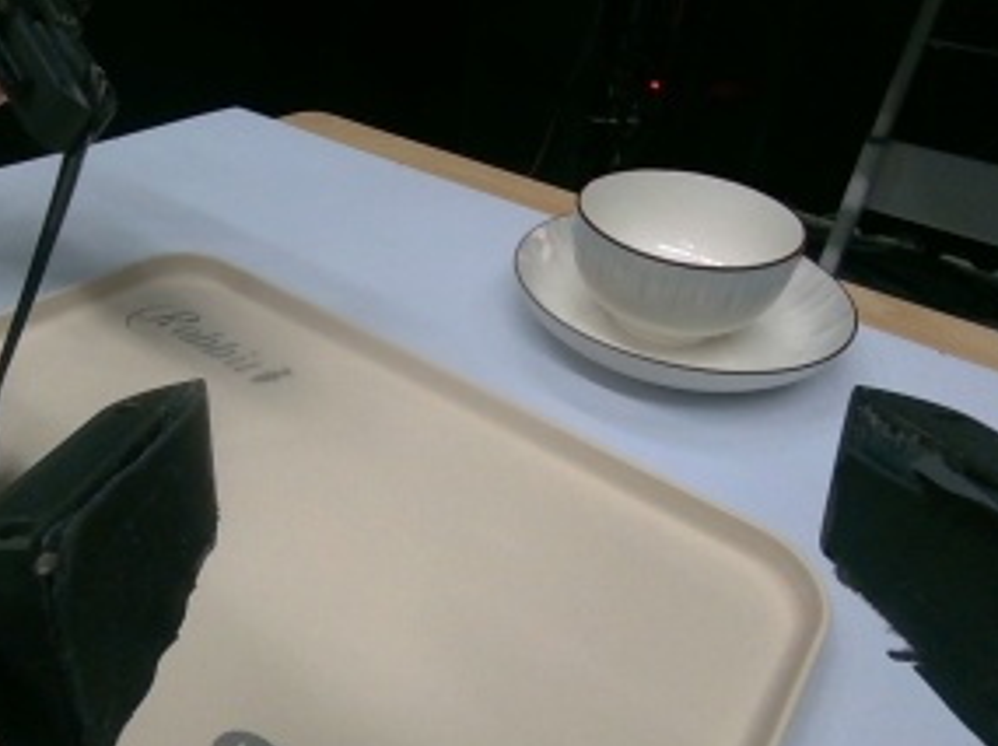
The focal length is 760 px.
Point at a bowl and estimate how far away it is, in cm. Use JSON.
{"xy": [726, 239], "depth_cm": 41.0}
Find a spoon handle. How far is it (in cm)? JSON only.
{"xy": [71, 166], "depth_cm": 27.5}
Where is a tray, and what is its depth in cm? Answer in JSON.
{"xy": [499, 628], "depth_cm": 25.8}
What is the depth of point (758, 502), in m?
0.320
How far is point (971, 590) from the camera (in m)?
0.070
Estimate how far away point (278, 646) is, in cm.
24.8
